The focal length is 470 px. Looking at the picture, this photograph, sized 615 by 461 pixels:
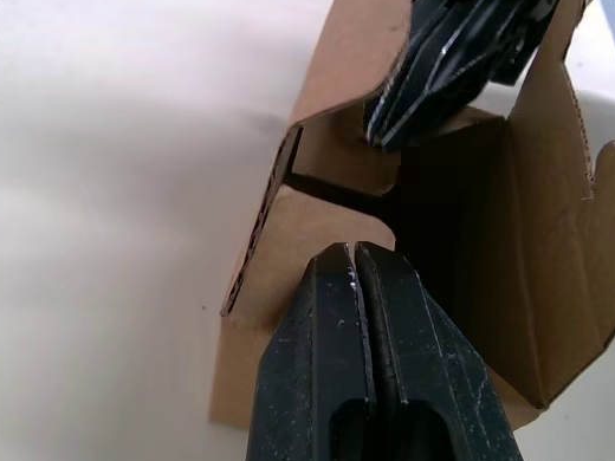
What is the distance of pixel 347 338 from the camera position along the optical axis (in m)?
0.064

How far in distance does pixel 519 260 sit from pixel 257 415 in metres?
0.072

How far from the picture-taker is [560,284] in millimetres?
83

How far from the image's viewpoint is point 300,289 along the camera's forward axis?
7.5cm

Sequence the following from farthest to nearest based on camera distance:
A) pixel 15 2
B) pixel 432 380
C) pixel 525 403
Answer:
1. pixel 15 2
2. pixel 525 403
3. pixel 432 380

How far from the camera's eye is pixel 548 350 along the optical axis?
0.084m

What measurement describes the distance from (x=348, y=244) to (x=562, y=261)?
0.041m

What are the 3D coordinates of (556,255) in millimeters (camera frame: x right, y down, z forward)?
(46, 5, 86)

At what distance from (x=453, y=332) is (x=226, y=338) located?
0.171 feet

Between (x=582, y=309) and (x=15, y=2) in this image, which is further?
(x=15, y=2)

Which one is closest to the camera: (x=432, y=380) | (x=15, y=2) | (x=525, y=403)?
(x=432, y=380)

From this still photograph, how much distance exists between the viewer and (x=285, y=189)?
107 mm

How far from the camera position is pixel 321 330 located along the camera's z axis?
65 mm

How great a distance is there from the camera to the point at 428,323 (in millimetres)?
66

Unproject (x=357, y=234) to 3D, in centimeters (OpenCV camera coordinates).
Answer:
(1.1, 0.1, 10.2)

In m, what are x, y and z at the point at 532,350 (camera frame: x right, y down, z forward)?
(0.043, 0.023, 0.089)

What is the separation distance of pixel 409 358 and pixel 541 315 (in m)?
0.041

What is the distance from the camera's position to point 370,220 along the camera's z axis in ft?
0.341

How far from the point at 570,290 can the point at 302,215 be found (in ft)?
0.177

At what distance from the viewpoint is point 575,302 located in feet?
0.253

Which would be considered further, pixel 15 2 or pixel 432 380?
pixel 15 2
